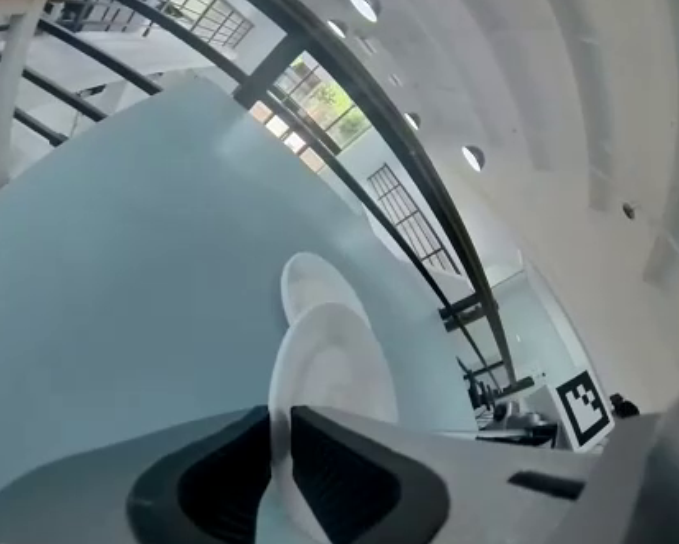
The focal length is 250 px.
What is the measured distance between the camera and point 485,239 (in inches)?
195.82

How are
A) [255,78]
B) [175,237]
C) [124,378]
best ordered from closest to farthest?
1. [124,378]
2. [175,237]
3. [255,78]

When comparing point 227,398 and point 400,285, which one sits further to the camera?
point 400,285

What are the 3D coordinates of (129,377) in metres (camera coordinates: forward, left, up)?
(0.089, 0.102, -0.053)

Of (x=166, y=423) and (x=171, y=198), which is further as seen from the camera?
(x=171, y=198)

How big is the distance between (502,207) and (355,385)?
5955mm

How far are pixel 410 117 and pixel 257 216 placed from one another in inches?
272.23

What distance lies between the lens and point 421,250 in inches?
226.45

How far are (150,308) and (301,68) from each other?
722.4cm

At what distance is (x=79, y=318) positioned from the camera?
7.9 centimetres

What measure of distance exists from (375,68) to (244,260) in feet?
21.698

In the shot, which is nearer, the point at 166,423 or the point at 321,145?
the point at 166,423

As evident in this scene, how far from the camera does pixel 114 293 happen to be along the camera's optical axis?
101 mm

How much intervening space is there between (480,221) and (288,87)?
18.223 feet

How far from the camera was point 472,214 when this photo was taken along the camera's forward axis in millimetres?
5299

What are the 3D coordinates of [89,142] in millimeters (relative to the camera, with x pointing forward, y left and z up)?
(121, 186, 109)

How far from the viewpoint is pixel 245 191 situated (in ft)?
0.908

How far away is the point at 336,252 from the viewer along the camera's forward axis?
0.415 m

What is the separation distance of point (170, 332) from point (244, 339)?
5.7 cm

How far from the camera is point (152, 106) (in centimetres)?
20.6

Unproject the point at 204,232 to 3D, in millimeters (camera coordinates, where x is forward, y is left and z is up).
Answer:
(187, 111, 35)

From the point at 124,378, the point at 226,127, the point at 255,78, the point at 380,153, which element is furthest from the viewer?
the point at 380,153

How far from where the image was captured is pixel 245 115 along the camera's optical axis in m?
0.426
